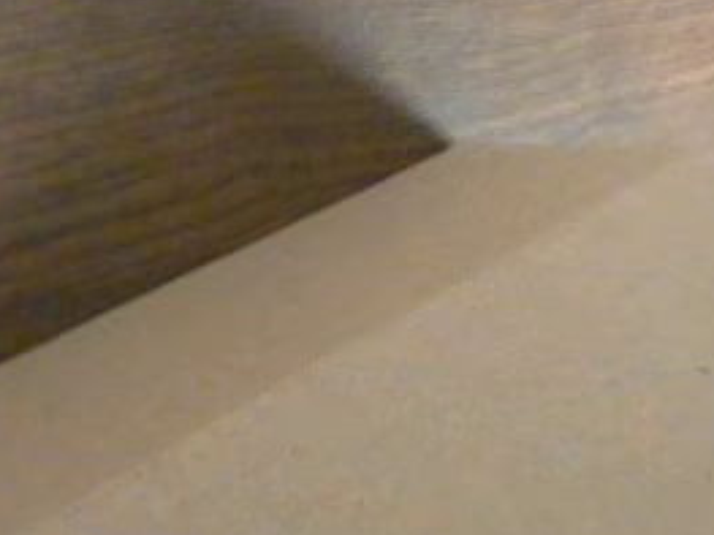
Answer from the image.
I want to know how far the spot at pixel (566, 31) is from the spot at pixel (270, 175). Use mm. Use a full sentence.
Measured point to point, the spot at pixel (566, 31) and the spot at pixel (270, 175) are 135 millimetres apart.

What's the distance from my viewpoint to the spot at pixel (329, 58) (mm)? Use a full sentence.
The spot at pixel (329, 58) sits 273 millimetres from the camera.

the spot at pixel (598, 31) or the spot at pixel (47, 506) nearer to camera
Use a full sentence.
Of the two, the spot at pixel (598, 31) and the spot at pixel (47, 506), the one nearest the camera is the spot at pixel (47, 506).

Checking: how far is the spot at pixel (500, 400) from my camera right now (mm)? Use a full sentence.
Relative to the camera, the spot at pixel (500, 400) sits at a depth of 159 millimetres.

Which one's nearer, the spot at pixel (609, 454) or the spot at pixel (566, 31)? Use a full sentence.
Between the spot at pixel (609, 454) and the spot at pixel (566, 31), the one that comes first in depth is the spot at pixel (609, 454).

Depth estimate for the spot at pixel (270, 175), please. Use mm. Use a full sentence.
The spot at pixel (270, 175) is at a depth of 266 millimetres.

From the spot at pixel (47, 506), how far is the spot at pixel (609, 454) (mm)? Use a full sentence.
In the real scene, the spot at pixel (47, 506) and the spot at pixel (609, 454) are separated by 96 millimetres, point to point.

